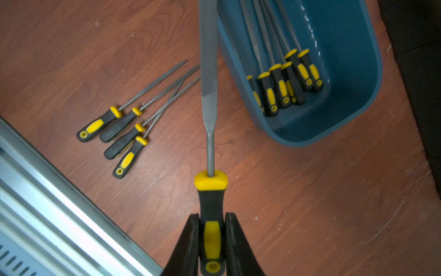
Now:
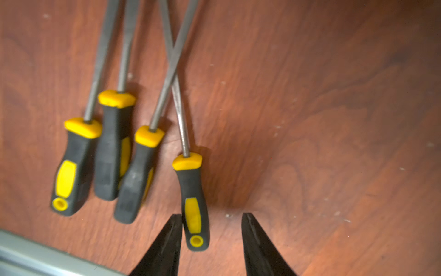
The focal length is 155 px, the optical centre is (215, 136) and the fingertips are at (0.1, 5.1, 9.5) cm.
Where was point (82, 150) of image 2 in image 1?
[110, 118]
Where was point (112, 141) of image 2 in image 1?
[125, 122]
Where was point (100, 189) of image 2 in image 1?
[104, 135]
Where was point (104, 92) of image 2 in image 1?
[134, 107]
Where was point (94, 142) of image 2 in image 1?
[117, 119]
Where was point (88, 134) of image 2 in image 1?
[117, 115]
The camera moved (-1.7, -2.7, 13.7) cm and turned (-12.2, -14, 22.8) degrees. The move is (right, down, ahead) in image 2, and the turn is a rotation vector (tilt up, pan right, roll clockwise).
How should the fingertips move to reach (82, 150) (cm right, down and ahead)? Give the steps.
In image 1: (110, 118)
Lens distortion: small
With the camera's turn undone = (110, 118) rotated by (12.2, 14, -22.8) degrees = (151, 120)
Disparity in x = 151 - 82 = 69 px
Pixels from centre = 151 - 215 = -64 px
Depth = (focal length * move right - pixels from centre * move ahead) / disparity = (155 * (-1.7) - (-64) * 13.7) / 69 = (-263.5 - (-876.8)) / 69 = 613.3 / 69 = 8.9 cm
Right of the camera = (x - centre x) * depth / focal length = (82 - 215) * 8.9 / 155 = -7.6 cm
Down from the camera = (y - centre y) * depth / focal length = (150 - 136) * 8.9 / 155 = 0.8 cm
Offset = (right, down, depth) - fingertips = (-7.6, 0.8, 8.9) - (0.1, 5.1, 9.5) = (-7.7, -4.3, -0.6) cm
Between the fingers? no
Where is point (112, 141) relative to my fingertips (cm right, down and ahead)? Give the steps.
In image 1: (125, 122)
Lens distortion: small
With the camera's turn undone = (125, 122) rotated by (12.2, 14, -22.8) degrees = (164, 118)
Disparity in x = 164 - 112 = 52 px
Pixels from centre = 164 - 215 = -51 px
Depth = (focal length * move right - pixels from centre * move ahead) / disparity = (155 * (-1.7) - (-51) * 13.7) / 52 = (-263.5 - (-698.7)) / 52 = 435.2 / 52 = 8.4 cm
Right of the camera = (x - centre x) * depth / focal length = (112 - 215) * 8.4 / 155 = -5.6 cm
Down from the camera = (y - centre y) * depth / focal length = (141 - 136) * 8.4 / 155 = 0.3 cm
Offset = (right, down, depth) - fingertips = (-5.6, 0.3, 8.4) - (0.1, 5.1, 9.5) = (-5.7, -4.8, -1.1) cm
Between the fingers? no
